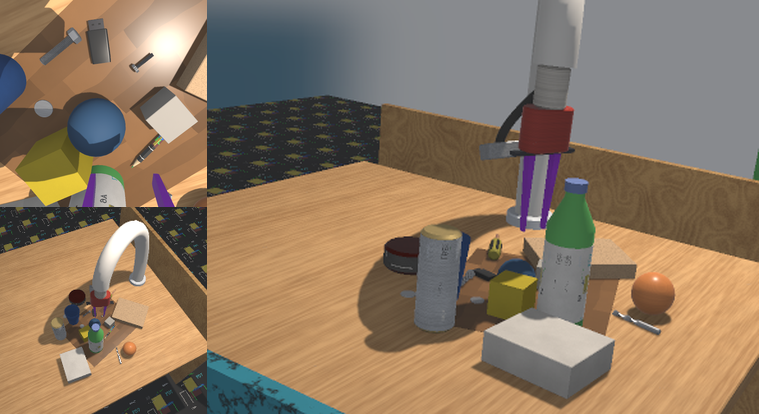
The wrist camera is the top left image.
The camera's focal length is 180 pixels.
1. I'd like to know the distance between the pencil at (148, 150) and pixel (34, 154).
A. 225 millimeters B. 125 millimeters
B. 125 millimeters
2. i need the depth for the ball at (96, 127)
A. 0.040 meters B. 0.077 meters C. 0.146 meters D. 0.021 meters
C. 0.146 meters
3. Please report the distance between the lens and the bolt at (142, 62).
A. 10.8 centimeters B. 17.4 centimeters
B. 17.4 centimeters
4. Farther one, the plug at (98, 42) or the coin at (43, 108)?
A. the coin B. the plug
A. the coin
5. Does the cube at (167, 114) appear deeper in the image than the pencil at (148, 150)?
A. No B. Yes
A. No
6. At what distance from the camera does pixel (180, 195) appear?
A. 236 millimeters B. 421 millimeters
A. 236 millimeters
